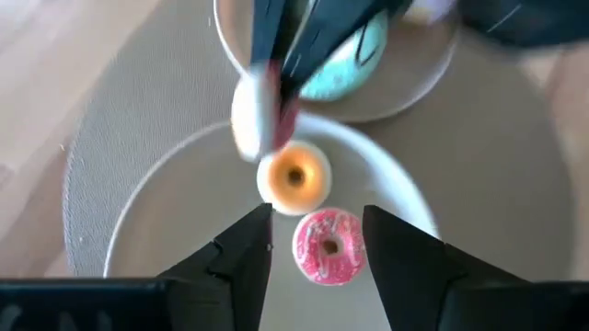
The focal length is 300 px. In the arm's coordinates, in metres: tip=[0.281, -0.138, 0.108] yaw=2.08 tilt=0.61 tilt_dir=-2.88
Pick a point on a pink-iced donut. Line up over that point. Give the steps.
Pink-iced donut: at (328, 240)
Going straight down, the gripper lands at: (287, 230)
Offset right in the picture ≈ 0.025 m
Offset up in the picture ≈ -0.007 m
Picture right, in the arm's axes = (cos(yaw), sin(yaw)) = (cos(2.08), sin(2.08)) = (-0.487, 0.873)
Picture up, in the arm's axes = (-sin(yaw), cos(yaw)) = (-0.873, -0.487)
Move = offset right × picture right + offset up × picture up = 0.025 × (-0.487, 0.873) + (-0.007) × (-0.873, -0.487) = (-0.006, 0.025) m
Target = tip + move = (0.281, -0.138) + (-0.006, 0.025) = (0.275, -0.113) m
Length of the move = √((-0.006)² + 0.025²) = 0.026 m
Lined up before the move (within 0.02 m)? 0.026 ≥ 0.02, so no
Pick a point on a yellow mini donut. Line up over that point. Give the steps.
Yellow mini donut: at (295, 169)
Going straight down, the gripper lands at: (287, 230)
Offset right in the picture ≈ 0.004 m
Offset up in the picture ≈ 0.039 m
Picture right, in the arm's axes = (cos(yaw), sin(yaw)) = (cos(2.08), sin(2.08)) = (-0.487, 0.873)
Picture up, in the arm's axes = (-sin(yaw), cos(yaw)) = (-0.873, -0.487)
Move = offset right × picture right + offset up × picture up = 0.004 × (-0.487, 0.873) + 0.039 × (-0.873, -0.487) = (-0.036, -0.016) m
Target = tip + move = (0.281, -0.138) + (-0.036, -0.016) = (0.245, -0.154) m
Length of the move = √((-0.036)² + (-0.016)²) = 0.039 m
Lined up before the move (within 0.02 m)? 0.039 ≥ 0.02, so no
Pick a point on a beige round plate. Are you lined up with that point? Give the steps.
Beige round plate: at (411, 68)
Going straight down, the gripper lands at: (287, 230)
Offset right in the picture ≈ 0.101 m
Offset up in the picture ≈ 0.130 m
Picture right, in the arm's axes = (cos(yaw), sin(yaw)) = (cos(2.08), sin(2.08)) = (-0.487, 0.873)
Picture up, in the arm's axes = (-sin(yaw), cos(yaw)) = (-0.873, -0.487)
Move = offset right × picture right + offset up × picture up = 0.101 × (-0.487, 0.873) + 0.130 × (-0.873, -0.487) = (-0.163, 0.025) m
Target = tip + move = (0.281, -0.138) + (-0.163, 0.025) = (0.118, -0.113) m
Length of the move = √((-0.163)² + 0.025²) = 0.165 m
Lined up (within 0.02 m)? 0.165 ≥ 0.02, so no
